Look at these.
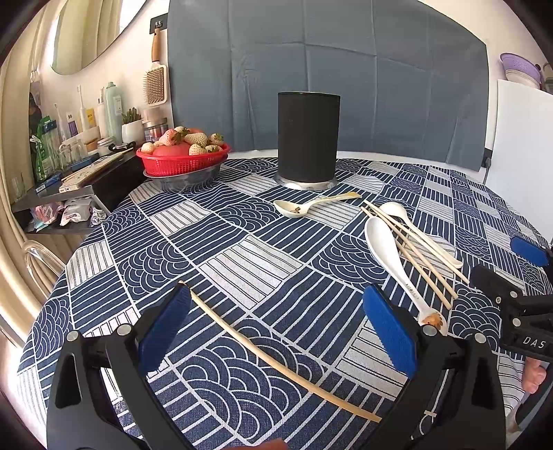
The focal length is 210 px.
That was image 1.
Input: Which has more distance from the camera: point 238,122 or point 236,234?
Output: Point 238,122.
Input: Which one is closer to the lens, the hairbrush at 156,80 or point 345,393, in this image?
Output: Point 345,393.
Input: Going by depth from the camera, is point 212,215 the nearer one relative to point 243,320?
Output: No.
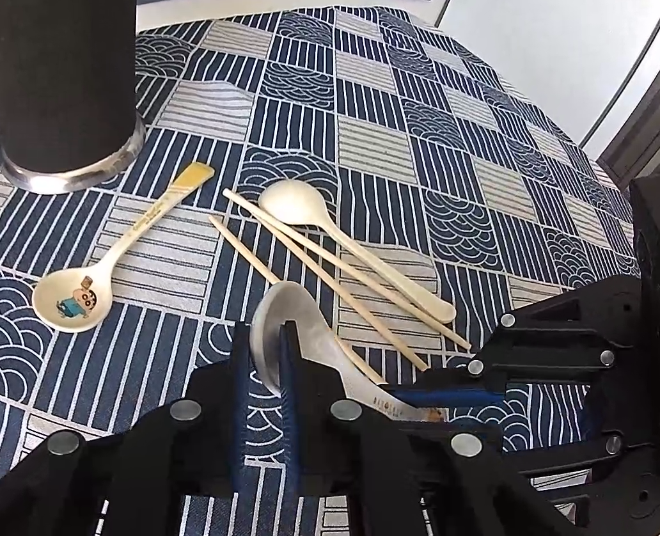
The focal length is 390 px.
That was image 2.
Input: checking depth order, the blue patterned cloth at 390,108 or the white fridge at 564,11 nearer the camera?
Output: The blue patterned cloth.
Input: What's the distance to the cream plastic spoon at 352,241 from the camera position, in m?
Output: Approx. 0.258 metres.
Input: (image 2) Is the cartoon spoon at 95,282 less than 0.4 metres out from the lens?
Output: Yes.
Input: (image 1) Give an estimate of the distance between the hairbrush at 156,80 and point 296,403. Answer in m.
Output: Approx. 0.687 metres.
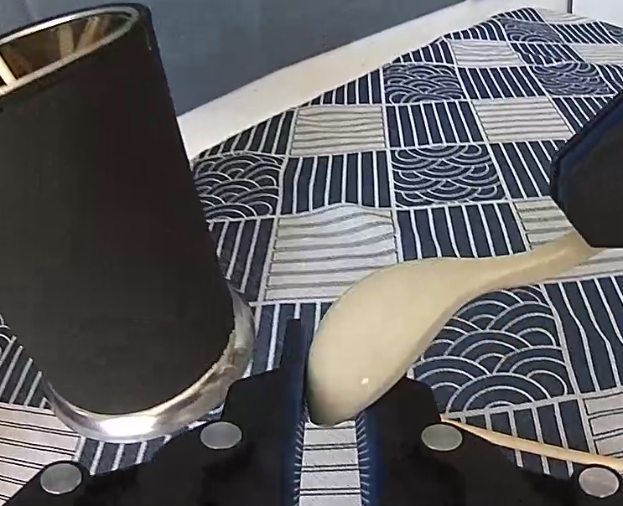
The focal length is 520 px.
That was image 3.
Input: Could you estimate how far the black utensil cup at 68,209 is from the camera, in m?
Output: Approx. 0.150 metres.
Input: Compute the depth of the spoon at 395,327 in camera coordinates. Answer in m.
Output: Approx. 0.095 metres.
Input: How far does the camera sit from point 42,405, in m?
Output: Approx. 0.231 metres.
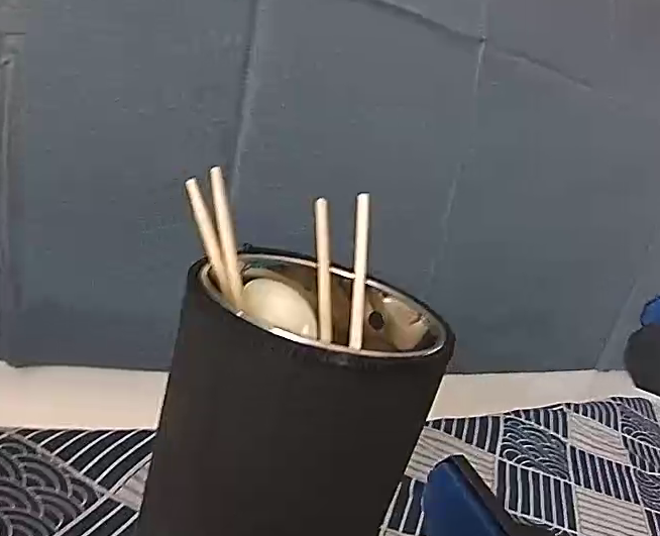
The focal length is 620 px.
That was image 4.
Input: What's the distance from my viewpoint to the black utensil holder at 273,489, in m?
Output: Approx. 0.204 metres.
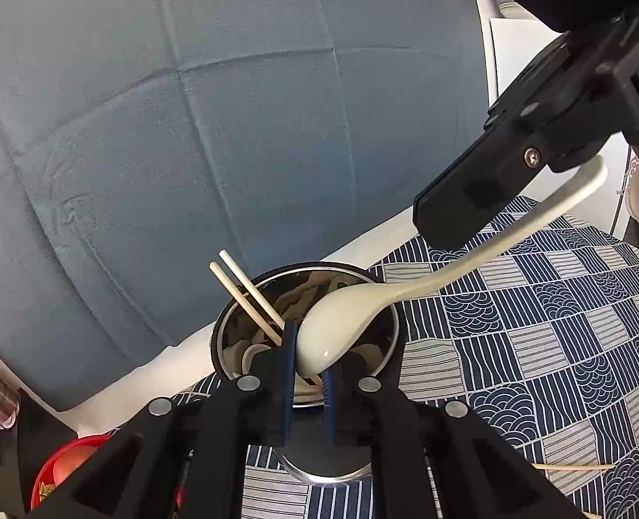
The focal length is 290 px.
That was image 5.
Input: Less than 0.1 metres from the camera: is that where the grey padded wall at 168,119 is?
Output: No.
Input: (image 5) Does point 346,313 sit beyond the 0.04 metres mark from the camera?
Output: Yes.
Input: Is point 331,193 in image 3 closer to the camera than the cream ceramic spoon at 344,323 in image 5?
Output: No.
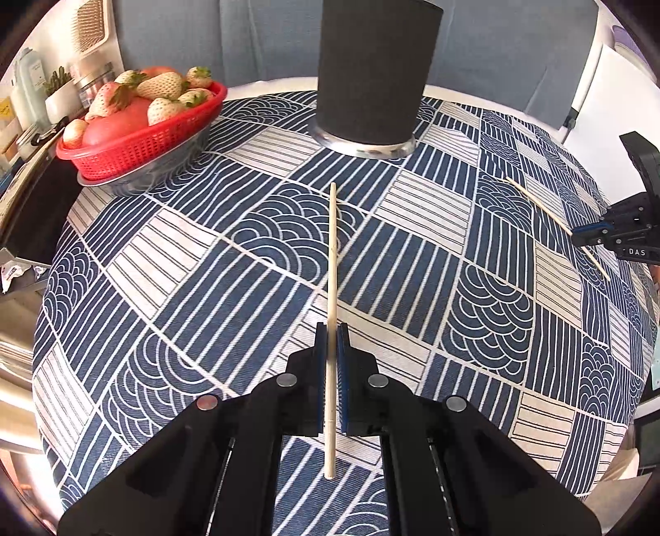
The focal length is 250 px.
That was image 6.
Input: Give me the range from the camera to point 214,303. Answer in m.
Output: Approx. 0.135 metres.
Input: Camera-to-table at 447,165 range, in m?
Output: Approx. 0.230 metres.
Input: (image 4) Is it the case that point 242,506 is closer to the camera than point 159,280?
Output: Yes.
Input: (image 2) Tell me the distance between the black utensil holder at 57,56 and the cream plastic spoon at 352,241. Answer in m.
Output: Approx. 0.210 metres.
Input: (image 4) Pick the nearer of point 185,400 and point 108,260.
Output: Point 185,400.
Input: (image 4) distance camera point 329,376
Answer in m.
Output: Approx. 0.192 metres.
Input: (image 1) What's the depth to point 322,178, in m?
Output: Approx. 0.345 metres.
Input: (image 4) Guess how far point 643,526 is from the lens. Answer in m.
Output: Approx. 0.438 metres.
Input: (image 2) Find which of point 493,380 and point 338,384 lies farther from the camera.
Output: Point 493,380.
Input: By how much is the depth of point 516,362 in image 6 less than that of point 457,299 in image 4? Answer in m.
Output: 0.446 metres.
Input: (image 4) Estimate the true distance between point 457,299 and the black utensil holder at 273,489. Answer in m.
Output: Approx. 0.394 metres.
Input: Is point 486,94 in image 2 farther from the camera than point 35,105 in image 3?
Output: Yes.
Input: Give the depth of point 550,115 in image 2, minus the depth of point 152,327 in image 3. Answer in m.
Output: 0.562 metres.
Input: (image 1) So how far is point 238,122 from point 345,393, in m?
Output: Approx. 0.590 metres.
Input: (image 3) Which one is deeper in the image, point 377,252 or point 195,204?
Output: Point 377,252.
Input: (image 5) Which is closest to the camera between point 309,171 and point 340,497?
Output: Point 340,497.
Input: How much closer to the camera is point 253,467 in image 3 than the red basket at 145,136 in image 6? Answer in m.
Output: 0.040 metres.
